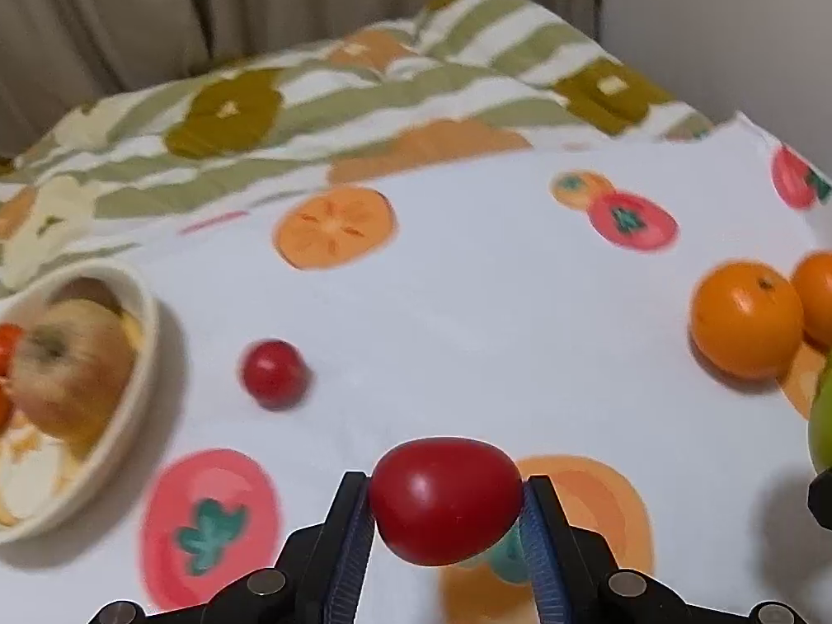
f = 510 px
Going left to right through the image, is the small orange fruit @ x=746, y=316 the first of the small orange fruit @ x=746, y=316 and the red cherry tomato @ x=444, y=499 you would count?
no
Viewing this photo upside down, on which side of the small orange fruit @ x=746, y=316 does the red cherry tomato @ x=444, y=499 appear: left or right?
right
